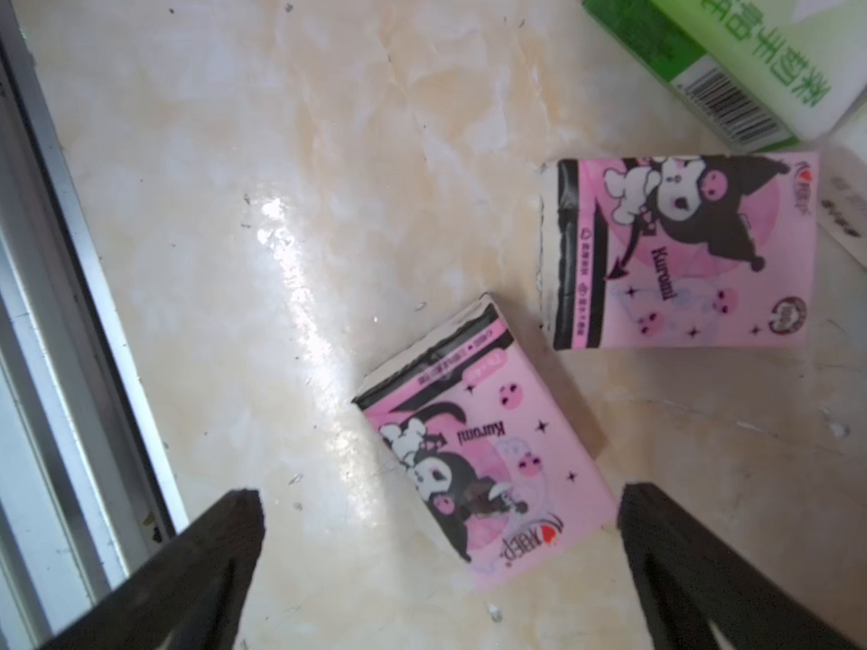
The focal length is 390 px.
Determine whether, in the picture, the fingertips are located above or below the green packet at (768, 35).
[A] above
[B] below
B
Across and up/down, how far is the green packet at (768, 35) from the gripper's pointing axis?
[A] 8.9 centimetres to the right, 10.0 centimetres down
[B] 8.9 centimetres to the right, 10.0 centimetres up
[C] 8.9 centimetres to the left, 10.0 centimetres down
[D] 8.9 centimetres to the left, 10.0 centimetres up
B
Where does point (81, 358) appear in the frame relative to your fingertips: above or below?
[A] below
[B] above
B
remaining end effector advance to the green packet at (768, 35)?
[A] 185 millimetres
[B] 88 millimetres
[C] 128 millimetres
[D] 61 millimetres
D
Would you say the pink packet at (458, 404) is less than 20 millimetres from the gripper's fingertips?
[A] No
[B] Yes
A
